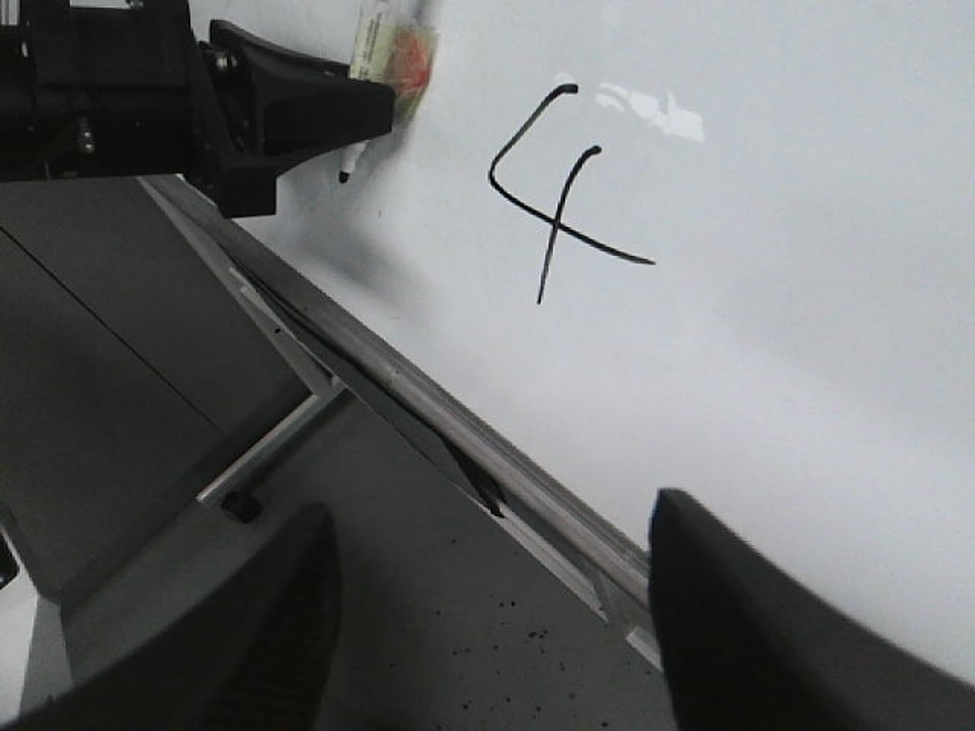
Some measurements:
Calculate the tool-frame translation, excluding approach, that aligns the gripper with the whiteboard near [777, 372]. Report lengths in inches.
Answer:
3.7 in to the right; 0.9 in down
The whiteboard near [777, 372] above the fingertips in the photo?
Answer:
yes
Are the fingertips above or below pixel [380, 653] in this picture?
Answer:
above
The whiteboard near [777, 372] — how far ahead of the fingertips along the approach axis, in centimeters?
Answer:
12.9 cm
